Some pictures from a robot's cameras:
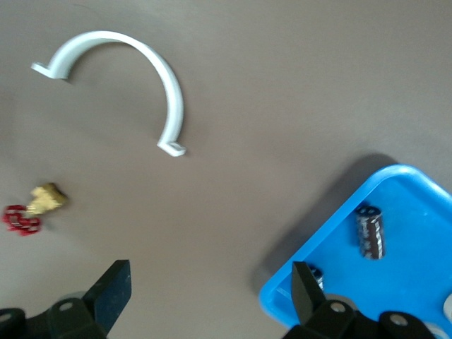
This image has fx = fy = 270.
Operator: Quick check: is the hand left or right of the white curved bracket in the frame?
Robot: right
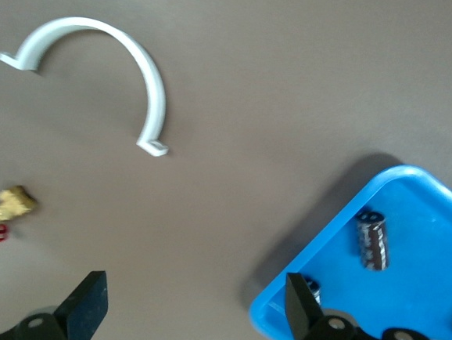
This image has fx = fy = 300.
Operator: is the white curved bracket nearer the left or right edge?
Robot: left
